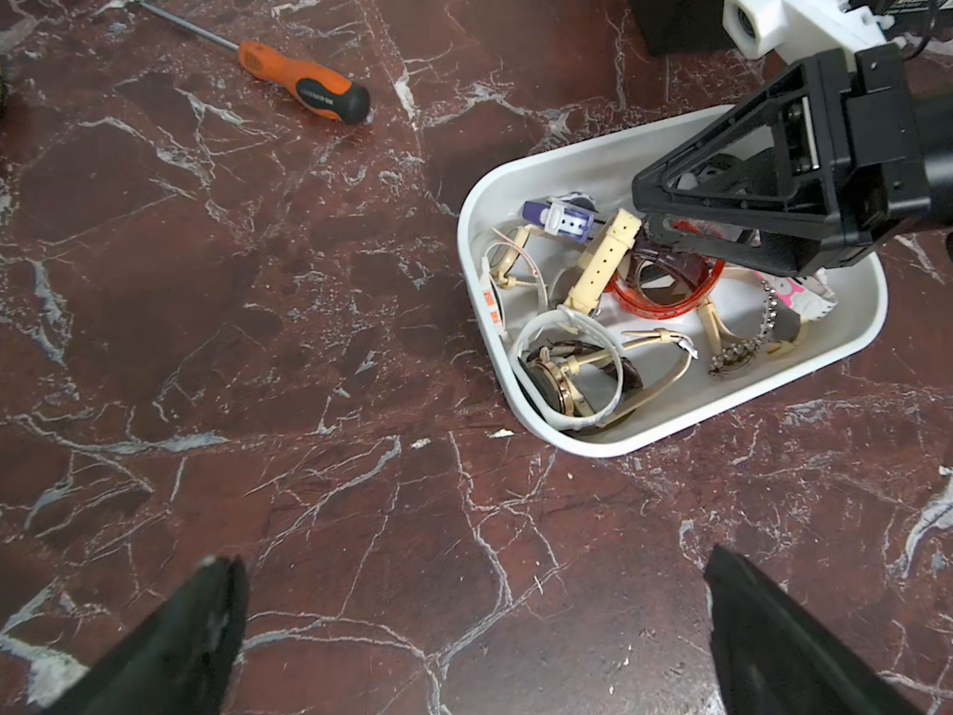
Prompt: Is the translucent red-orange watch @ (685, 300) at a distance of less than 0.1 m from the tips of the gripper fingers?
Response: No

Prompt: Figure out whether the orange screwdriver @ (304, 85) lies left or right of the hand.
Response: Left

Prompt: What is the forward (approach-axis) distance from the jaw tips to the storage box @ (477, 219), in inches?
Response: Approximately 8.5 in

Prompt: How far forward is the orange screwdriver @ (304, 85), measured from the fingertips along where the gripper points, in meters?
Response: Approximately 0.307 m

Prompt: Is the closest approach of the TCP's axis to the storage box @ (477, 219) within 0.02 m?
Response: Yes

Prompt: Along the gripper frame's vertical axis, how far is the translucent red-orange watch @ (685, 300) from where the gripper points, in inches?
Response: Down: 2.5 in

